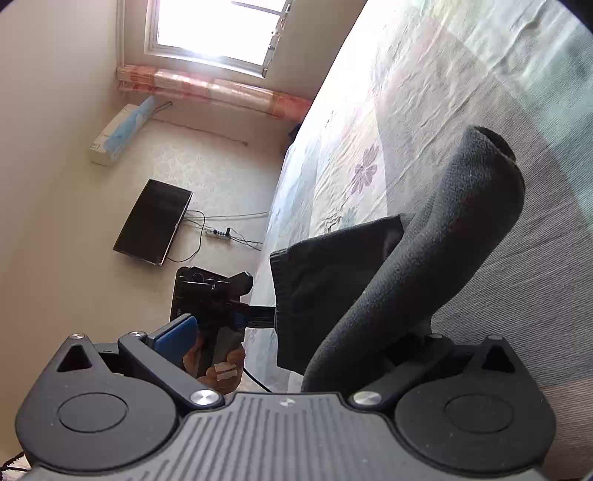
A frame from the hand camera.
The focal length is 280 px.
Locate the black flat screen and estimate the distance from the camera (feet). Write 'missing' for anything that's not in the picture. [153, 221], 6.7 ft
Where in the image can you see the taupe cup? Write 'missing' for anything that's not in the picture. missing
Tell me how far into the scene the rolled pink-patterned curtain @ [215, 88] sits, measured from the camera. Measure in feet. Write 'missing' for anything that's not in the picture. about 7.8 ft
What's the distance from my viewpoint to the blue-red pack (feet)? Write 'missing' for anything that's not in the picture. missing
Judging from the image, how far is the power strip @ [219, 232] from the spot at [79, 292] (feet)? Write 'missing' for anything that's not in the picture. about 4.3 ft
